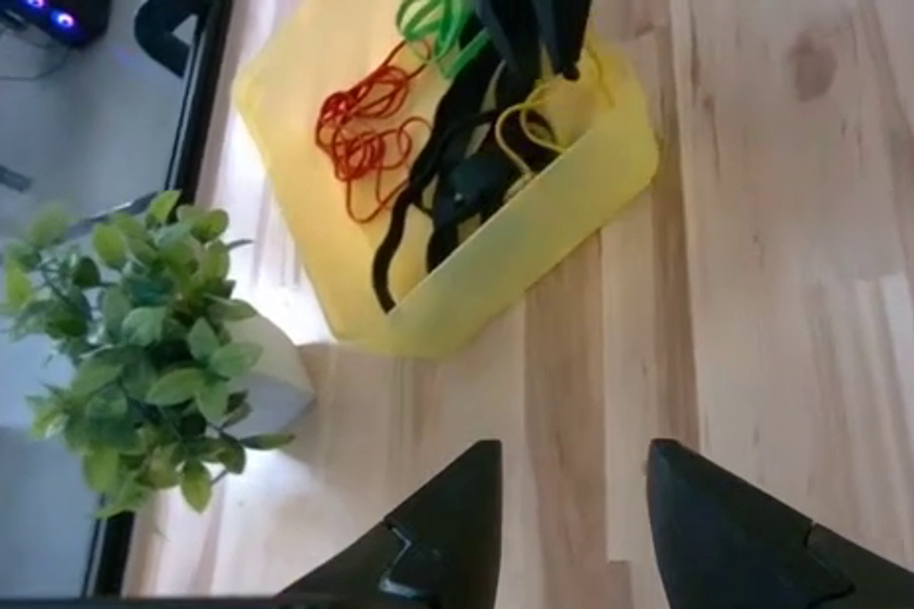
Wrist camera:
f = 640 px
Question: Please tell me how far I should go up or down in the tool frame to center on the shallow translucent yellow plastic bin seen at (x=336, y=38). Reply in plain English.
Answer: Seen from the wrist camera, the shallow translucent yellow plastic bin seen at (x=336, y=38) sits off the gripper axis vertically, at 11.5 cm up.

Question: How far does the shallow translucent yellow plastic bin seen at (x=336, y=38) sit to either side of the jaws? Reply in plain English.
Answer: The off-center distance of the shallow translucent yellow plastic bin seen at (x=336, y=38) from the gripper centerline is 14.2 cm left.

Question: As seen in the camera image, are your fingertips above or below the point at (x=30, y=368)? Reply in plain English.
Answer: The fingertips appear below the point at (x=30, y=368) in the camera image.

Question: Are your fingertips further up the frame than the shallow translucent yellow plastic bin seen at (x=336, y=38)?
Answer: No.

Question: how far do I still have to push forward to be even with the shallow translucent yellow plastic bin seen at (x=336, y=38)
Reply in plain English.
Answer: The fingertips would draw even with the shallow translucent yellow plastic bin seen at (x=336, y=38) after a forward move of 38.7 cm.

